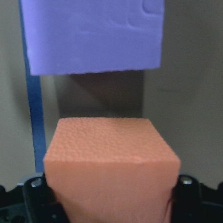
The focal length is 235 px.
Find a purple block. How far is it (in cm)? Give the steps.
Pixel: (92, 27)
Edges: (23, 29), (162, 29)
Size in pixels = 162 - 23 = 139 px
Real size ≈ 5.7 cm
Distance = focal length · real size / size in pixels = 235 · 5.7 / 139 = 9.6 cm
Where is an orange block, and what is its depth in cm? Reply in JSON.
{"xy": [111, 162], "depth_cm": 9.5}
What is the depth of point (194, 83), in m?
0.17
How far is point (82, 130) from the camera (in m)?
0.13
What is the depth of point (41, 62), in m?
0.10
